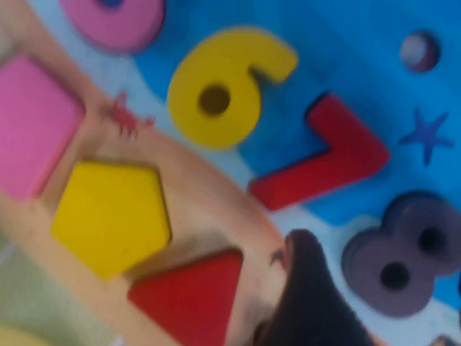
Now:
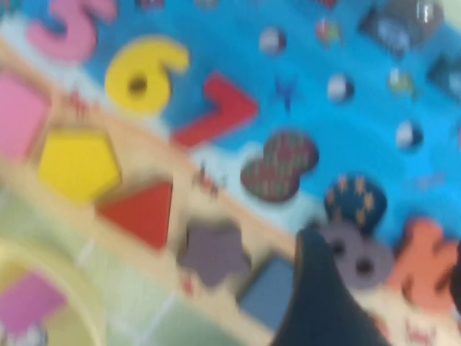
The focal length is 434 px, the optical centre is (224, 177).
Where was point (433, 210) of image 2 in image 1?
out of view
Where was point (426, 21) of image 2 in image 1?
out of view
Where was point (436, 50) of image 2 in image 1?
out of view
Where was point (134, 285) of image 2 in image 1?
out of view
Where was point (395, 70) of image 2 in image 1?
out of view
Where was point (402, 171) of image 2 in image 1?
out of view
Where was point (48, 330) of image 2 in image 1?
out of view
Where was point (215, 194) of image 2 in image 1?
hidden
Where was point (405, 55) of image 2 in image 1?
out of view
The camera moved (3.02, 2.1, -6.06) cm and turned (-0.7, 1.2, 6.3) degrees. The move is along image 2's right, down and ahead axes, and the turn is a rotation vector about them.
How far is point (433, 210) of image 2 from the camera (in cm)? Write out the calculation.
In image 1: out of view, so can't triangulate
Estimated depth ≈ 20.1 cm
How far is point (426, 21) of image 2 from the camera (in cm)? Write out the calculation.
In image 1: out of view, so can't triangulate
Estimated depth ≈ 19.6 cm
